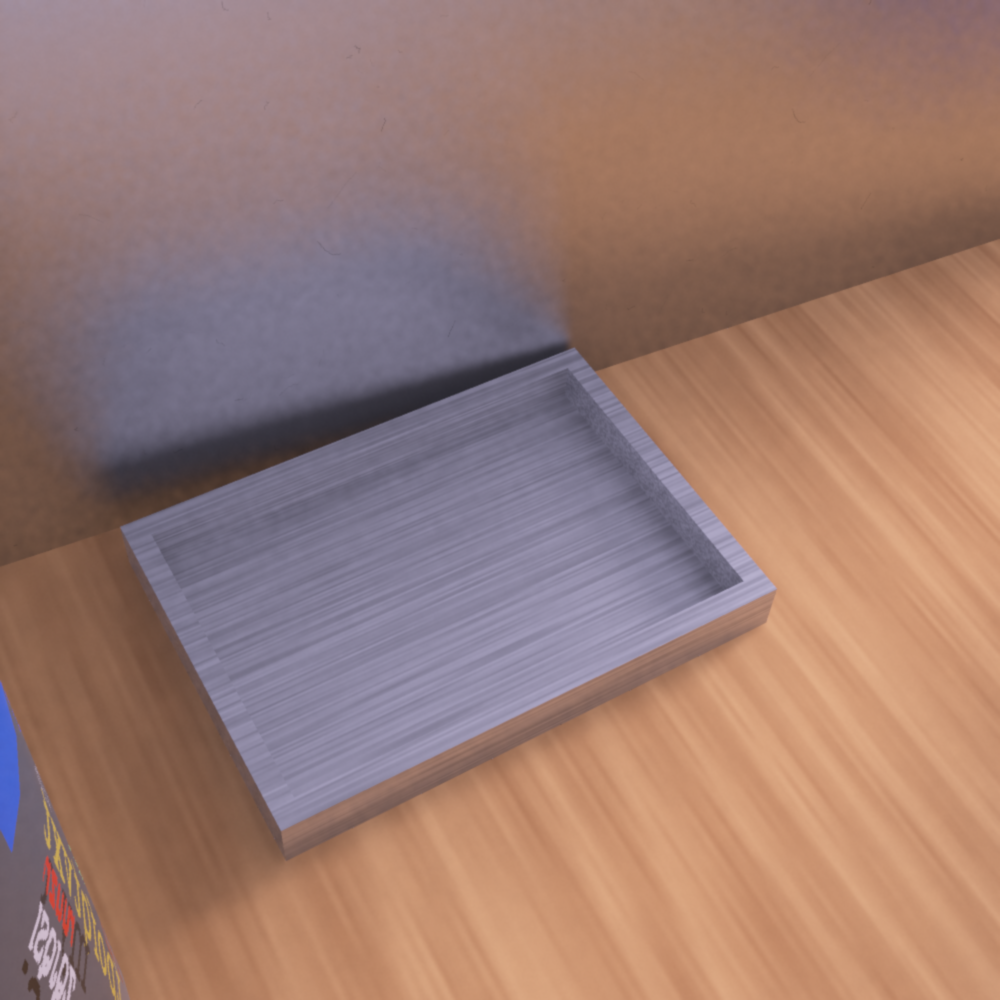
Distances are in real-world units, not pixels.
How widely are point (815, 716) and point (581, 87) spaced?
0.121 meters

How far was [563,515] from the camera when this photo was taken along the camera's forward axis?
0.961 feet

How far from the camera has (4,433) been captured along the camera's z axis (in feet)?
0.849

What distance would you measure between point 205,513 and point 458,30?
101 mm

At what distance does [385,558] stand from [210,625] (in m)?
0.036

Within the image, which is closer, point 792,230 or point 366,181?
point 366,181

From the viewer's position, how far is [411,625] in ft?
0.902

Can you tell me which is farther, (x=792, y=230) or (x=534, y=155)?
(x=792, y=230)

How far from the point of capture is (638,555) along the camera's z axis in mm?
287

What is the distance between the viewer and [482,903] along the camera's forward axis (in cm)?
24.4

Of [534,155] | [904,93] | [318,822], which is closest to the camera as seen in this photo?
[318,822]

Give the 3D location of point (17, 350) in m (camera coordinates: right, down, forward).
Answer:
(-0.081, -0.025, 0.247)

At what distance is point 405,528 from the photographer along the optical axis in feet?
0.949

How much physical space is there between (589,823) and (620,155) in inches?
4.82

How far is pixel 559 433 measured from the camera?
306mm

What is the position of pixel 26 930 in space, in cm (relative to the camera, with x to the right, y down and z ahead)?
(-5.0, 4.6, 15.7)

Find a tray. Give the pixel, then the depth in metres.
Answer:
(438, 592), 0.280 metres

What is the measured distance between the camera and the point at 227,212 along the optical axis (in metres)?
0.245
